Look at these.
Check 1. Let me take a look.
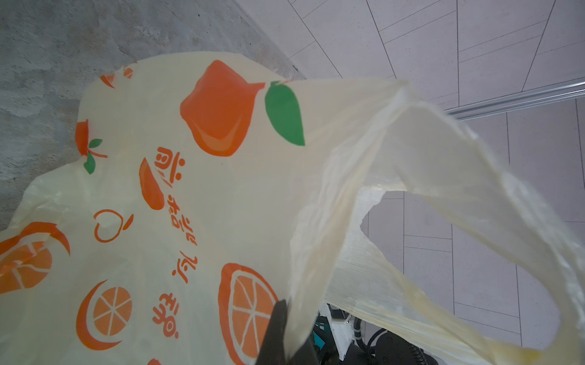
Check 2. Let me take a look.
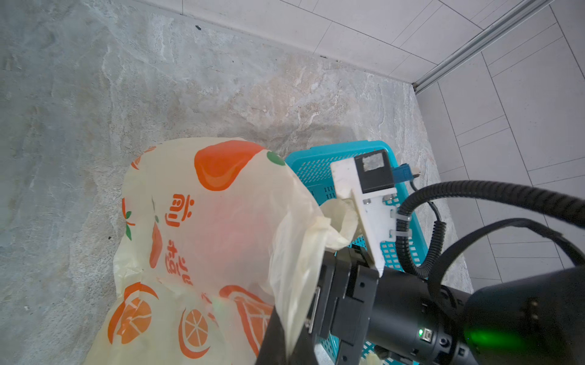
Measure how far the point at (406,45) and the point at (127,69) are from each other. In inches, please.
26.3
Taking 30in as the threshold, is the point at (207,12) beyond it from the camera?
Nope.
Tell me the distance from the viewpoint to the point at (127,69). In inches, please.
12.9
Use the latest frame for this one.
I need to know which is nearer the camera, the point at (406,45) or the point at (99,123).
point at (99,123)
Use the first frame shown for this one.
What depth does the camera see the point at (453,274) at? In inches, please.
24.2
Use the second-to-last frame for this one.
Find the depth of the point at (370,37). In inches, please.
17.5
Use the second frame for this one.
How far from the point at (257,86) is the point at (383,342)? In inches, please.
17.0
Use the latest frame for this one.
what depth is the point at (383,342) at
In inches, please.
5.8
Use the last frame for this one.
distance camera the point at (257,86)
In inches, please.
16.8
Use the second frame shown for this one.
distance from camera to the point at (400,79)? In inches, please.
27.2
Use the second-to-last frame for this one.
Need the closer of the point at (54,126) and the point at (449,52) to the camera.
point at (54,126)
